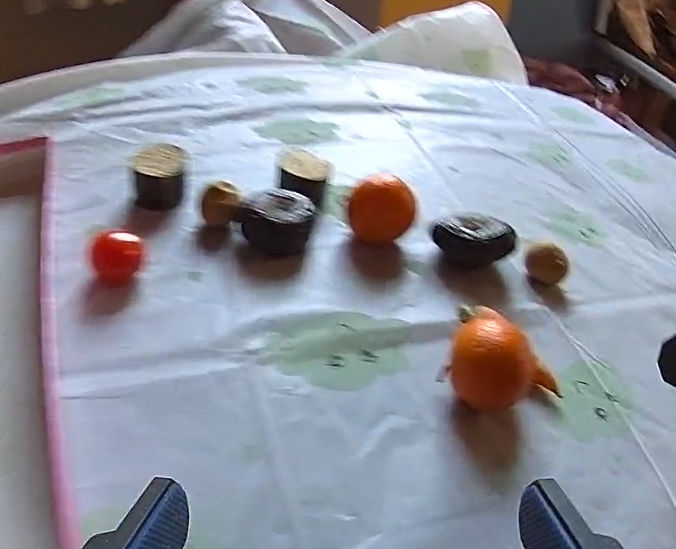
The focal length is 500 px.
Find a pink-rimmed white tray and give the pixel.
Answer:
[38,301]

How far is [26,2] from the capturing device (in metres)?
0.806

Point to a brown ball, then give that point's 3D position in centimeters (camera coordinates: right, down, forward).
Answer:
(547, 263), at (12.3, -0.9, 27.7)

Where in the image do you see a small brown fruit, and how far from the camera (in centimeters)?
(221, 202), 26.7 centimeters

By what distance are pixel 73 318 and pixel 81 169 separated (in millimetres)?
142

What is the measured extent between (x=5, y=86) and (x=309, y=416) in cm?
41.1

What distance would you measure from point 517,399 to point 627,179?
0.369m

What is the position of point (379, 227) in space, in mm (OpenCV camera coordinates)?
(22, -26, 274)

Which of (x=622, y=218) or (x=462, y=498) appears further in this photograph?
(x=622, y=218)

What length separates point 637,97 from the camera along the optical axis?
136.7cm

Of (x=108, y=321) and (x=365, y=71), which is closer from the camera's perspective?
(x=108, y=321)

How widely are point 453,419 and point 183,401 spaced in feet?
0.368

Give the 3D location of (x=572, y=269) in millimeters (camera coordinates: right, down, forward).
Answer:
(153, -7, 305)

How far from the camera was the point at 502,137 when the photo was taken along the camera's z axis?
44.7 centimetres

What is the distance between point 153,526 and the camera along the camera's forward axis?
91 millimetres

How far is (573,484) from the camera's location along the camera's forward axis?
0.182m

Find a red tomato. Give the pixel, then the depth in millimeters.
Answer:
(117, 255), 224 millimeters

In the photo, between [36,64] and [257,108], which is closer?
[257,108]

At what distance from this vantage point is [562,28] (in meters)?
1.246

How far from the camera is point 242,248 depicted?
10.56 inches

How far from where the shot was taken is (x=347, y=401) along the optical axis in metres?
0.201
